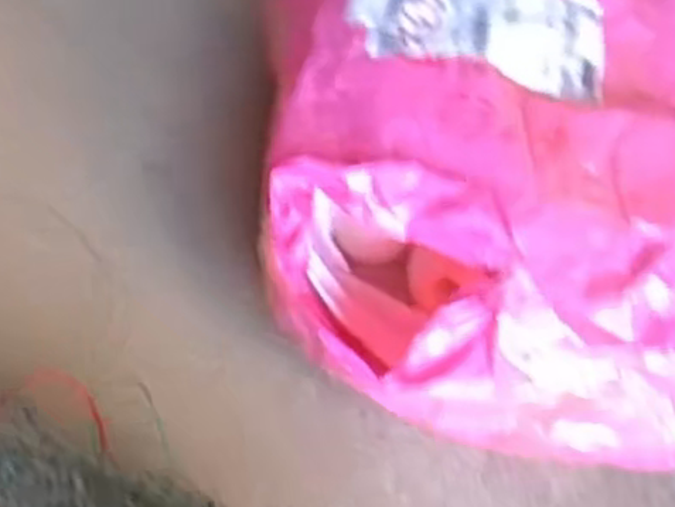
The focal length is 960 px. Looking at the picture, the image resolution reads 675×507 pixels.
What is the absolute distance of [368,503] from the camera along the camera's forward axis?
493 mm

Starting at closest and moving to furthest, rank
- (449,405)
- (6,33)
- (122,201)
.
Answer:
1. (449,405)
2. (122,201)
3. (6,33)

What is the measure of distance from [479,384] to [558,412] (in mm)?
53

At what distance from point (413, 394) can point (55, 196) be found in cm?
27.6

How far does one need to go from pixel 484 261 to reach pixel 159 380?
0.191 m

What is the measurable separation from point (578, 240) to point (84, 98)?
354mm

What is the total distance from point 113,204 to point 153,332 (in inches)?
3.87

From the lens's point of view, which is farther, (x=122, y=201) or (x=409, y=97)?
(x=122, y=201)

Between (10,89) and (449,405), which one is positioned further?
(10,89)

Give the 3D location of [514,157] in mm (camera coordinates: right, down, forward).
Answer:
(82, -45, 466)

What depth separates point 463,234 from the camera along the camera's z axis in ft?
1.462

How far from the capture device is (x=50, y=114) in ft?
2.067

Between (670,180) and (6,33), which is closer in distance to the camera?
(670,180)

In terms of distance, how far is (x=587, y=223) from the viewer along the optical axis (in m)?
0.467

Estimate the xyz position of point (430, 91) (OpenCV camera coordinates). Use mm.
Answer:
(44, -78, 476)

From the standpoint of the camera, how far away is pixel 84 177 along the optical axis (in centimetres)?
60.0

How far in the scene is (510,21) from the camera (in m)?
0.509

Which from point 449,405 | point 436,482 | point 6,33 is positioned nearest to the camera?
point 449,405

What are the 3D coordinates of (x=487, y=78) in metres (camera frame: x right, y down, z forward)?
(0.071, -0.084, 0.478)

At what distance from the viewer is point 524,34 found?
0.508 metres

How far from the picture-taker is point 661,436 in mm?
486

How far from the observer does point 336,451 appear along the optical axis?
505 mm

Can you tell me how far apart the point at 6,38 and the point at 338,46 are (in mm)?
300
